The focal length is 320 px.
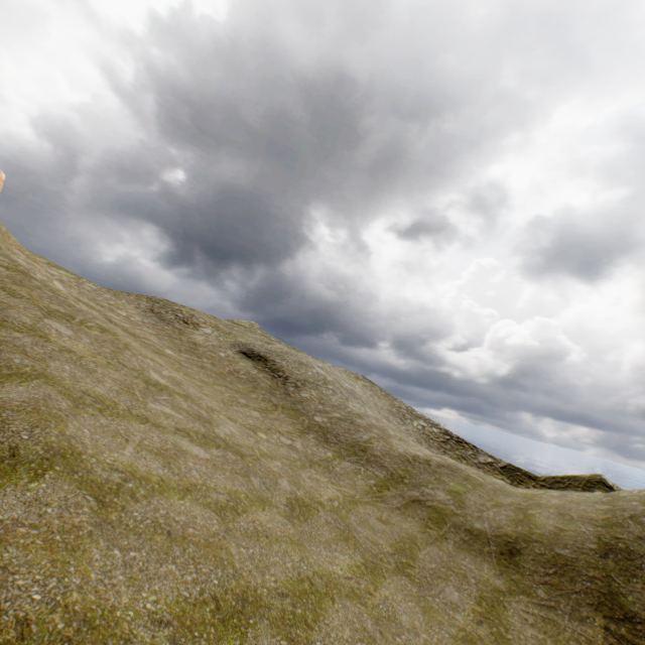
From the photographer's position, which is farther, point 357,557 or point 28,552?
point 357,557

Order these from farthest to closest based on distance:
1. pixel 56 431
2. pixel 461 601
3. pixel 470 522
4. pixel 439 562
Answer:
pixel 470 522 > pixel 439 562 > pixel 461 601 > pixel 56 431

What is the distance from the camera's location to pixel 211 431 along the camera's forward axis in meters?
12.9

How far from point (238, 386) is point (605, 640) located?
71.2 ft

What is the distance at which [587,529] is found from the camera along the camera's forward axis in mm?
13992

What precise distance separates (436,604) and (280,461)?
7752mm

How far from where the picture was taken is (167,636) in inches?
196

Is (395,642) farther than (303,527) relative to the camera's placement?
No

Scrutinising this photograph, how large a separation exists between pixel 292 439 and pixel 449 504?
8.91 m

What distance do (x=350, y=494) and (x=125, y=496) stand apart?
11.2 meters

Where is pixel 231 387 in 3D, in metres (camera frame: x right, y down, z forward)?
(-6.68, 4.76, 23.61)

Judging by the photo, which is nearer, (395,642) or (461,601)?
(395,642)

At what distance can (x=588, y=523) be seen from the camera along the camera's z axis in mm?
14320

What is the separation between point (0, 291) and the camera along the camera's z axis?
11539 mm

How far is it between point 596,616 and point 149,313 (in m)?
37.3

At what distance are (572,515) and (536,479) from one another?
25.4m

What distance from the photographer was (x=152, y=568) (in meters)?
5.77

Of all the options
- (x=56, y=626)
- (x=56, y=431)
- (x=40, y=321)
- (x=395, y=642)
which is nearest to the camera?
(x=56, y=626)

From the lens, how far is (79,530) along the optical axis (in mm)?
5395

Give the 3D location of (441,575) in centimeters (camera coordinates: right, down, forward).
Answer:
(420, 892, 1135)

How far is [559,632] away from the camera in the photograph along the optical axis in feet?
32.9

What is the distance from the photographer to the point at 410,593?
10.0 m

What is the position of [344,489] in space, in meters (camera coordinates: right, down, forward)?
(1.06, 8.12, 15.70)
